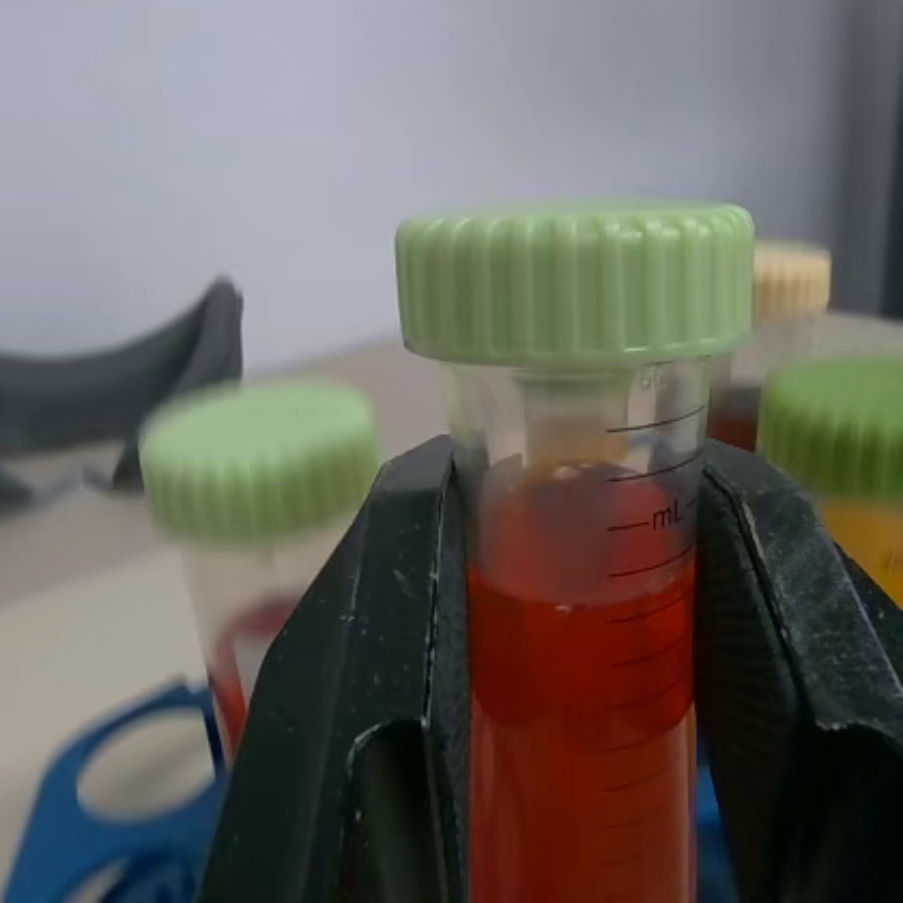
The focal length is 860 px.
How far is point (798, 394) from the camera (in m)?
0.134
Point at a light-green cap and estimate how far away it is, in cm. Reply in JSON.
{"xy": [592, 280], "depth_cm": 6.6}
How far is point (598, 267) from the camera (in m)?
0.065
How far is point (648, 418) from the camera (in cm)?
7.4
